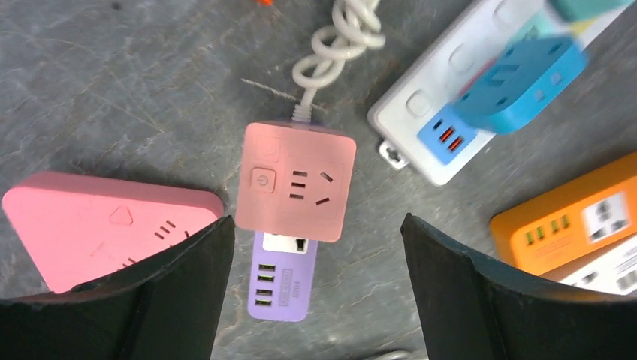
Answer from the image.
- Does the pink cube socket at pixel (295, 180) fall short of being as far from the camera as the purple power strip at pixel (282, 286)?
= yes
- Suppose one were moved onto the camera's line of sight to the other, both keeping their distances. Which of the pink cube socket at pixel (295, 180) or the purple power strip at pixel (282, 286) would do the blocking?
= the pink cube socket
